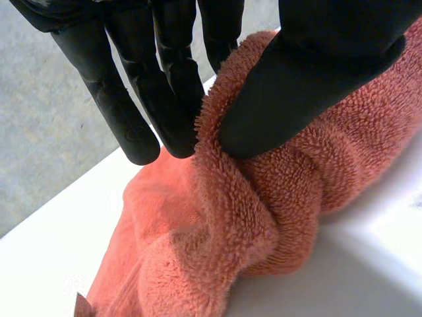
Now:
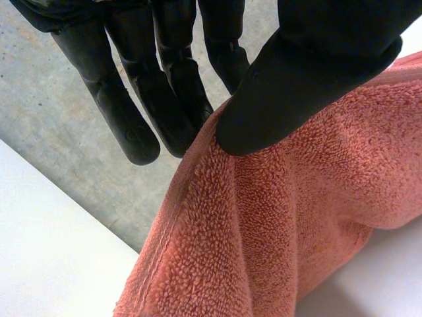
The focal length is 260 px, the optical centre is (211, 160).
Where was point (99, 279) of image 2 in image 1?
out of view
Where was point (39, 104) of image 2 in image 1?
out of view
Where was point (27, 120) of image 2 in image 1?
out of view
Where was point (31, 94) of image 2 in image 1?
out of view
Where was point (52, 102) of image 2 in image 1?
out of view
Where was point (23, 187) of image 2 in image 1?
out of view
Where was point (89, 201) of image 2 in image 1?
out of view
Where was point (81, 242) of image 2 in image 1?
out of view
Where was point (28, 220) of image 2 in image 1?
out of view
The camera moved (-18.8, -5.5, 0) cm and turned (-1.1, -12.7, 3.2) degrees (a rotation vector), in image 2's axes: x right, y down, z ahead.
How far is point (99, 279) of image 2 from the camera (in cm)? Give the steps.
Same point in image 1: out of view, so can't triangulate
Depth by eye ≈ 52.5 cm
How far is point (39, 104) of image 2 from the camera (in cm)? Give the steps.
Same point in image 1: out of view, so can't triangulate
Depth by eye ≈ 60.7 cm
